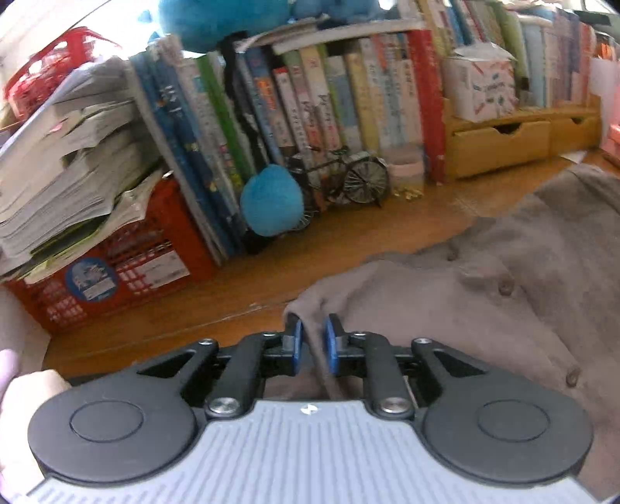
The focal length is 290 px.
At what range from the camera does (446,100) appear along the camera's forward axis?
0.325m

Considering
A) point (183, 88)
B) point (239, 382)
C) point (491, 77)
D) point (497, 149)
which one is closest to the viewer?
point (239, 382)

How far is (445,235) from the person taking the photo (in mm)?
280

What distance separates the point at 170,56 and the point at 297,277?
27.6 centimetres

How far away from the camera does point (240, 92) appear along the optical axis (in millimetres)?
288

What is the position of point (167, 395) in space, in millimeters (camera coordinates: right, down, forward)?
(-36, 36, 61)

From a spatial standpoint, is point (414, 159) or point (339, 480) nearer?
point (339, 480)

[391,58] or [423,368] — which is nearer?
[423,368]

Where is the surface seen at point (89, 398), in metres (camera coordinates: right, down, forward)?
(-0.057, 0.037, 0.051)

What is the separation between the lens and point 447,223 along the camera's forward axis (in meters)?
0.293

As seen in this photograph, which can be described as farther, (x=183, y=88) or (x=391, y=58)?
(x=391, y=58)

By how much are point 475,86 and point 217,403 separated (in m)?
0.442

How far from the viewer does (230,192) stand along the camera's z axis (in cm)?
32.9

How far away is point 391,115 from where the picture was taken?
1.170ft

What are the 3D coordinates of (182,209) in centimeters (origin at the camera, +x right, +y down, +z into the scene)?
(-15.6, -5.4, 32.1)

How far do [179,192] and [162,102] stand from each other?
11.1cm

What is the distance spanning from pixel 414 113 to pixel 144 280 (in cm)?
43.4

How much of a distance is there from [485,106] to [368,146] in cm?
19.3

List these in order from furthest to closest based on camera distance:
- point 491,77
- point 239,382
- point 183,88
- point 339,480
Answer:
1. point 491,77
2. point 183,88
3. point 239,382
4. point 339,480

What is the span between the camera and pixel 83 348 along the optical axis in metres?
0.268

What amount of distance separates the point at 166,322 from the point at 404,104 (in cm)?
40.4

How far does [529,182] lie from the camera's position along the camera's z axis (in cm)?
31.7

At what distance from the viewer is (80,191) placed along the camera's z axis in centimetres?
19.7
